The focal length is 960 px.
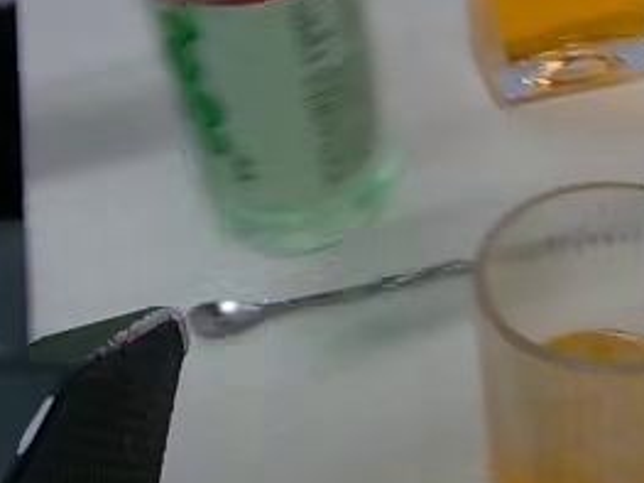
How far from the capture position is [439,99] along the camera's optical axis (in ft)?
1.53

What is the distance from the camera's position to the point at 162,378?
98mm

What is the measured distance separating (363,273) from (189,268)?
7.3 cm

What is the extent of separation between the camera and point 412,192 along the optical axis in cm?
41.5

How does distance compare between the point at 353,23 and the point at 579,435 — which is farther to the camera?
the point at 353,23

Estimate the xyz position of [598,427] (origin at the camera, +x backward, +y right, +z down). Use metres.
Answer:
(-0.239, 0.070, 0.047)

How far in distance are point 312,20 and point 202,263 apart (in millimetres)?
132

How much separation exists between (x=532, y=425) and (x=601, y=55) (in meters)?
0.26

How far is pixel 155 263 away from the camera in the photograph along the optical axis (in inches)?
16.00

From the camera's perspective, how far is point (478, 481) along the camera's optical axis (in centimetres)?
30.0

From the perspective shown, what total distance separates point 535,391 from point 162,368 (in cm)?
16.3

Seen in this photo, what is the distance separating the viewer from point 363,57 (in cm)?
33.2

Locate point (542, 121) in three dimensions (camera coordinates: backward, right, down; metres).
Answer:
(-0.441, 0.102, -0.056)

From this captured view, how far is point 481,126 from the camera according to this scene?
0.44 m

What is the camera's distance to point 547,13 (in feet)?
1.43

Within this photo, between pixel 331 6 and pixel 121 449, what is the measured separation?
0.24 metres

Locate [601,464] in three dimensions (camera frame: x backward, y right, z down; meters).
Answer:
(-0.245, 0.073, 0.058)

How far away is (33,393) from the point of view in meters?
0.07

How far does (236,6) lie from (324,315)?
0.12 meters
